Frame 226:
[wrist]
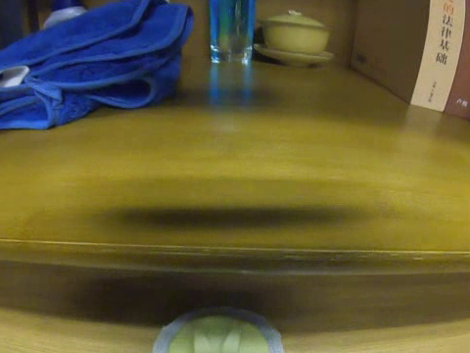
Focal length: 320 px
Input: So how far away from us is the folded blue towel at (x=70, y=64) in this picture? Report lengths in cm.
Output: 17.8 cm or so.
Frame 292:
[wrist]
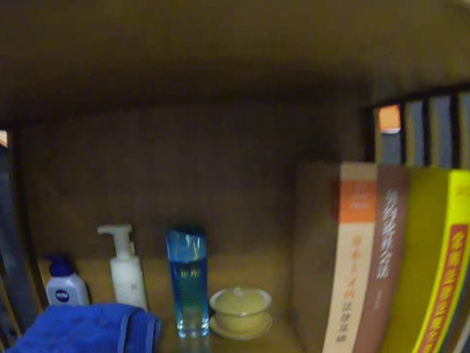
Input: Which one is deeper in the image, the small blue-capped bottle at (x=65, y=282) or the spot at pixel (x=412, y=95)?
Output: The small blue-capped bottle at (x=65, y=282) is further.
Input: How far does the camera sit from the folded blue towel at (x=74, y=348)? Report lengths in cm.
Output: Approximately 27.3 cm.
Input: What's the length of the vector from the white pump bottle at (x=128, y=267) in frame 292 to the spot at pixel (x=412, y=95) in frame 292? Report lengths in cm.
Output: They're about 50.1 cm apart.
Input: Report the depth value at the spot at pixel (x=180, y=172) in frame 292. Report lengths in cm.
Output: That's 49.4 cm.
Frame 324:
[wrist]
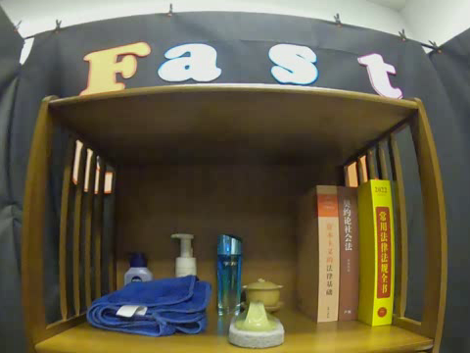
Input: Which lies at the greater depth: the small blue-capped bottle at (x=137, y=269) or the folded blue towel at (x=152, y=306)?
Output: I'd go with the small blue-capped bottle.
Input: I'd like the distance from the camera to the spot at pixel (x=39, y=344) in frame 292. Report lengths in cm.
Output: About 28.0 cm from the camera.
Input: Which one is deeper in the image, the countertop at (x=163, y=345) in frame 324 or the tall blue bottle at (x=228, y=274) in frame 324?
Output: That would be the tall blue bottle.
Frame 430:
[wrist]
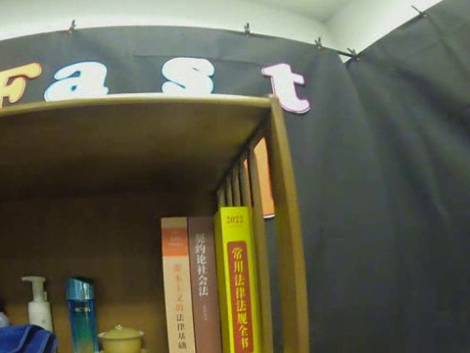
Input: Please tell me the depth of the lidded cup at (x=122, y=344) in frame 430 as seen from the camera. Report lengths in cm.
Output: Somewhere near 47.8 cm.
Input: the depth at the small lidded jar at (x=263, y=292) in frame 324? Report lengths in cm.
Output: 63.5 cm from the camera.
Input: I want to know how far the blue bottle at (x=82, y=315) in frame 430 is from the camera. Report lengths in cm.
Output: It's roughly 51.2 cm from the lens.
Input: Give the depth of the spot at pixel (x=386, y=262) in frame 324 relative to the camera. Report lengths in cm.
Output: 50.6 cm from the camera.
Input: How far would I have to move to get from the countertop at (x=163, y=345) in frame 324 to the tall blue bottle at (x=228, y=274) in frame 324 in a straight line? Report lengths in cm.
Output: They're about 31.1 cm apart.
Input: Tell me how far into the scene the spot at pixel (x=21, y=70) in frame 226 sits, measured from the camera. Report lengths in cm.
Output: Its depth is about 17.5 cm.
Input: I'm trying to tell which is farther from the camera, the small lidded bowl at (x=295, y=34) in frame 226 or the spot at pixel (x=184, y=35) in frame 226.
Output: The small lidded bowl at (x=295, y=34) in frame 226, it's more distant.
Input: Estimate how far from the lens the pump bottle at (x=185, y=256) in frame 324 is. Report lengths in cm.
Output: 70.9 cm.
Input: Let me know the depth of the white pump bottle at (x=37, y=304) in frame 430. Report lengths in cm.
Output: Approximately 51.1 cm.
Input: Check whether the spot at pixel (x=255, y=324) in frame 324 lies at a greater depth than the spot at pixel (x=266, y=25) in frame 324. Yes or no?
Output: No.
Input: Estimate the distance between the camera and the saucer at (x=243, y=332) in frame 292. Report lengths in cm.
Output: About 41.4 cm.
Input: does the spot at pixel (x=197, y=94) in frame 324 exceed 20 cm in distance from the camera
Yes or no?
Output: Yes.
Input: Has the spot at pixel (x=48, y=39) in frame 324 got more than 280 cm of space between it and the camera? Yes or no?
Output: No.
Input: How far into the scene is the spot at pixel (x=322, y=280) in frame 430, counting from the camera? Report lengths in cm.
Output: Depth: 108.3 cm.
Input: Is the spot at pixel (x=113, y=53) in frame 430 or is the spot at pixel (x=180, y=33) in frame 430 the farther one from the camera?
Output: The spot at pixel (x=180, y=33) in frame 430 is farther.
